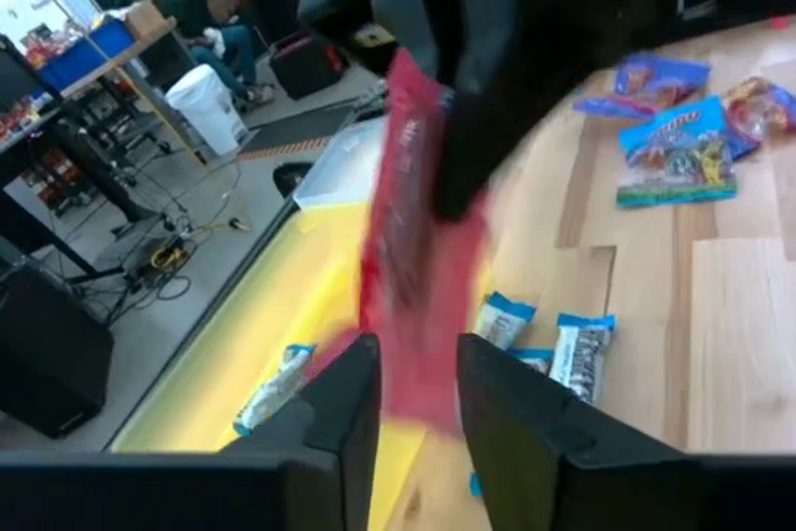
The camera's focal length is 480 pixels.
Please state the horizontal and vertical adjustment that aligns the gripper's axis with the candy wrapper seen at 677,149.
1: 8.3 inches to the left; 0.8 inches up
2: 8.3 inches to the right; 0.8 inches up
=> 2: 8.3 inches to the right; 0.8 inches up
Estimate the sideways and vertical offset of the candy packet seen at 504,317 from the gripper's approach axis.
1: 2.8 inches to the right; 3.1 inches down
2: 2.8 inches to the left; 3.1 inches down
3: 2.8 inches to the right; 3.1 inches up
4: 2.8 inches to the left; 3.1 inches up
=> 1: 2.8 inches to the right; 3.1 inches down
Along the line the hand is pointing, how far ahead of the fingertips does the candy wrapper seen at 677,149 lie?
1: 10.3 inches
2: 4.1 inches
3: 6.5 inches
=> 1: 10.3 inches
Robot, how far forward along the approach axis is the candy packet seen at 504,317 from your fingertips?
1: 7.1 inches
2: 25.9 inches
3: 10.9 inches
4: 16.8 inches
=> 1: 7.1 inches
